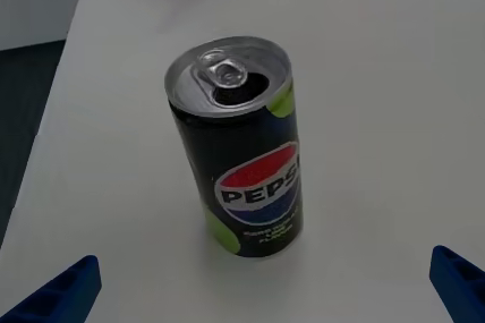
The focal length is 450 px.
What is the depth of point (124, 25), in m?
0.42
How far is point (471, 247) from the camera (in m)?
0.23
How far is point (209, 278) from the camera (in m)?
0.23
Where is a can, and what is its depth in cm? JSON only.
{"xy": [236, 116], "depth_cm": 16.3}
